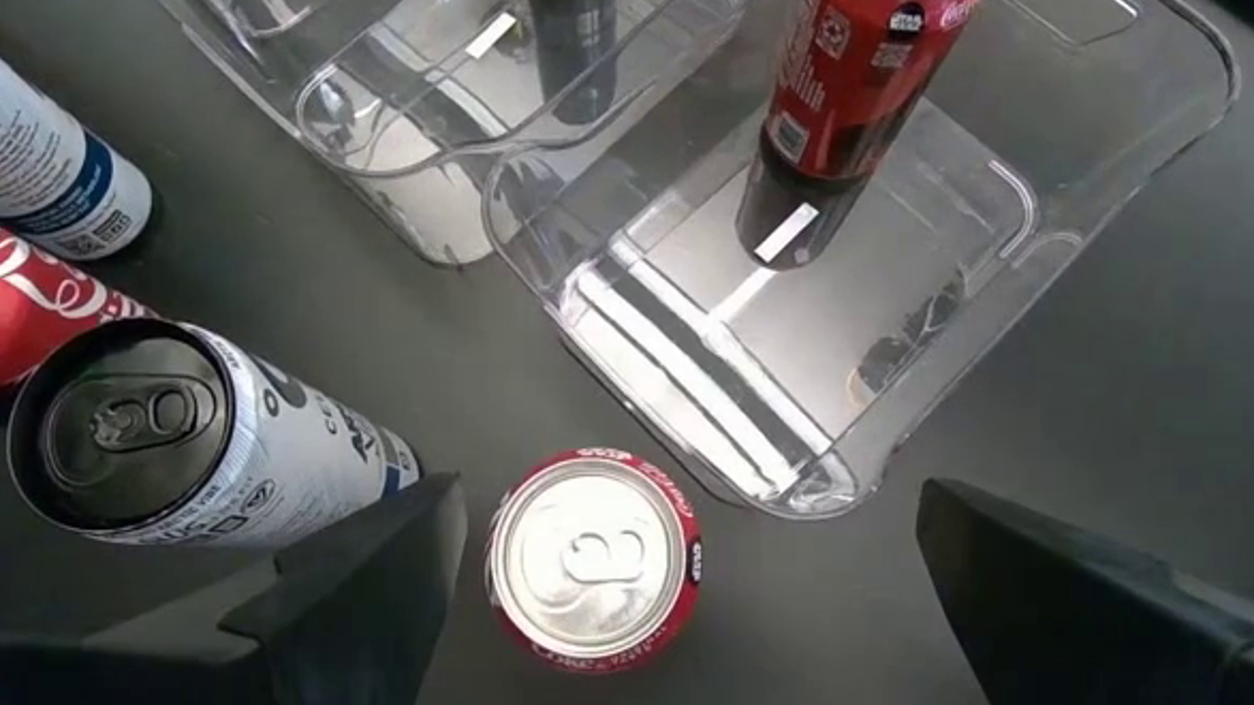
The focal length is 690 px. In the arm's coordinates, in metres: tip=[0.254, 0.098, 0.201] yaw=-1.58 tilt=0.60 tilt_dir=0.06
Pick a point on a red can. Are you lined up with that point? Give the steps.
Red can: at (590, 562)
Going straight down, the gripper lands at: (681, 512)
Offset right in the picture ~ -0.025 m
Offset up in the picture ~ -0.013 m
Picture right, in the arm's axes = (cos(yaw), sin(yaw)) = (cos(-1.58), sin(-1.58)) = (-0.009, -1.000)
Picture up, in the arm's axes = (-sin(yaw), cos(yaw)) = (1.000, -0.009)
Move = offset right * picture right + offset up * picture up = -0.025 * (-0.009, -1.000) + (-0.013) * (1.000, -0.009) = (-0.013, 0.025) m
Goal = tip + move = (0.254, 0.098) + (-0.013, 0.025) = (0.241, 0.123) m
Length of the move = sqrt((-0.013)**2 + 0.025**2) = 0.028 m
Lined up (within 0.02 m)? 0.028 >= 0.02, so no
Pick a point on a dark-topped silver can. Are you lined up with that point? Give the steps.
Dark-topped silver can: at (127, 434)
Going straight down, the gripper lands at: (681, 512)
Offset right in the picture ~ -0.135 m
Offset up in the picture ~ 0.017 m
Picture right, in the arm's axes = (cos(yaw), sin(yaw)) = (cos(-1.58), sin(-1.58)) = (-0.009, -1.000)
Picture up, in the arm's axes = (-sin(yaw), cos(yaw)) = (1.000, -0.009)
Move = offset right * picture right + offset up * picture up = -0.135 * (-0.009, -1.000) + 0.017 * (1.000, -0.009) = (0.018, 0.135) m
Goal = tip + move = (0.254, 0.098) + (0.018, 0.135) = (0.272, 0.233) m
Length of the move = sqrt(0.018**2 + 0.135**2) = 0.136 m
Lined up (within 0.02 m)? 0.136 >= 0.02, so no
